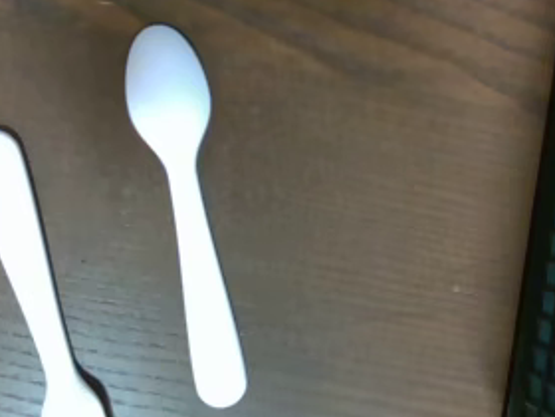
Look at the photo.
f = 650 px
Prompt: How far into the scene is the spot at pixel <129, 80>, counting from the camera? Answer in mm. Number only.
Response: 265

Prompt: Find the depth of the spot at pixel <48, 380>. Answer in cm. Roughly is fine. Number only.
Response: 26

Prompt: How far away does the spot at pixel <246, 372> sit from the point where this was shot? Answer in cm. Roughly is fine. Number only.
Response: 28

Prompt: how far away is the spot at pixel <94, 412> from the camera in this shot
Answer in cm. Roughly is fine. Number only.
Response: 26

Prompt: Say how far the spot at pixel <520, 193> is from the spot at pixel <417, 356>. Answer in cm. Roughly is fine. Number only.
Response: 9

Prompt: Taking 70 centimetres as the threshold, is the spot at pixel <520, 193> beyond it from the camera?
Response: no

